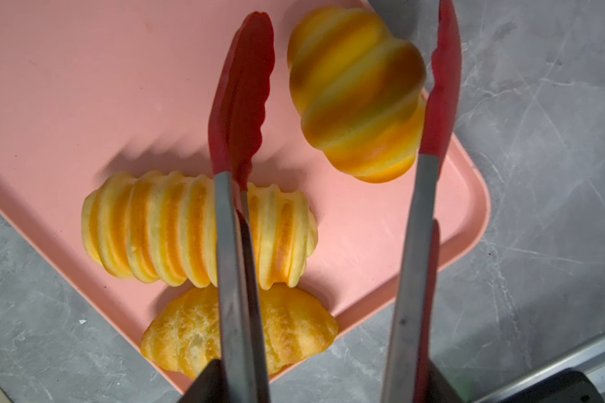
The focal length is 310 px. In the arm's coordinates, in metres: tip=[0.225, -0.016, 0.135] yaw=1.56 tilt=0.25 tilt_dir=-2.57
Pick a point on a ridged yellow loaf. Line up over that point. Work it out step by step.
Ridged yellow loaf: at (358, 72)
Going straight down, the gripper lands at: (339, 224)
Error right in the image ≈ 0.010 m
Error up in the image ≈ 0.086 m
Image right, in the arm's axes = (cos(yaw), sin(yaw)) = (cos(1.56), sin(1.56)) = (0.011, 1.000)
Image up, in the arm's axes = (-sin(yaw), cos(yaw)) = (-1.000, 0.011)
Move = error right × image right + error up × image up = 0.010 × (0.011, 1.000) + 0.086 × (-1.000, 0.011) = (-0.086, 0.011) m
New position = tip + move = (0.225, -0.016) + (-0.086, 0.011) = (0.139, -0.005) m
Length of the move = √((-0.086)² + 0.011²) = 0.087 m
Lined up to begin with (within 0.02 m)? 0.087 ≥ 0.02, so no
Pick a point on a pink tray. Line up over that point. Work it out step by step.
Pink tray: at (43, 41)
Going straight down, the gripper lands at: (339, 224)
Error right in the image ≈ -0.187 m
Error up in the image ≈ 0.110 m
Image right, in the arm's axes = (cos(yaw), sin(yaw)) = (cos(1.56), sin(1.56)) = (0.011, 1.000)
Image up, in the arm's axes = (-sin(yaw), cos(yaw)) = (-1.000, 0.011)
Move = error right × image right + error up × image up = -0.187 × (0.011, 1.000) + 0.110 × (-1.000, 0.011) = (-0.112, -0.186) m
New position = tip + move = (0.225, -0.016) + (-0.112, -0.186) = (0.113, -0.202) m
Length of the move = √((-0.112)² + (-0.186)²) = 0.217 m
Lined up to begin with (within 0.02 m)? 0.217 ≥ 0.02, so no
